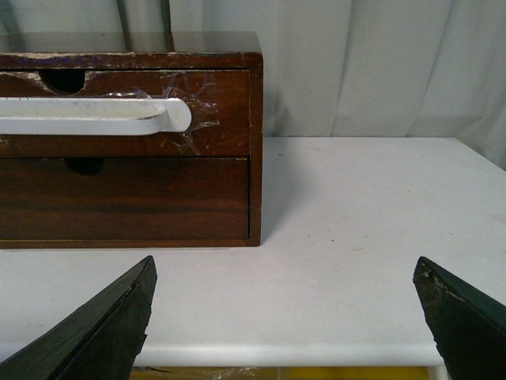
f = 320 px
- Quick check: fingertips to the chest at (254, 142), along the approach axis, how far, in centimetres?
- Approximately 21.0 centimetres
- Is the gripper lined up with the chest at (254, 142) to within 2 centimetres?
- Nope
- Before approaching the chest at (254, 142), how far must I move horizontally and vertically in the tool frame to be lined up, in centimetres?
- Left: 0.7 centimetres and down: 3.9 centimetres
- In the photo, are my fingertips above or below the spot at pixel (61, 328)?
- Above
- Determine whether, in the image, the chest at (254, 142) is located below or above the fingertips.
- Above
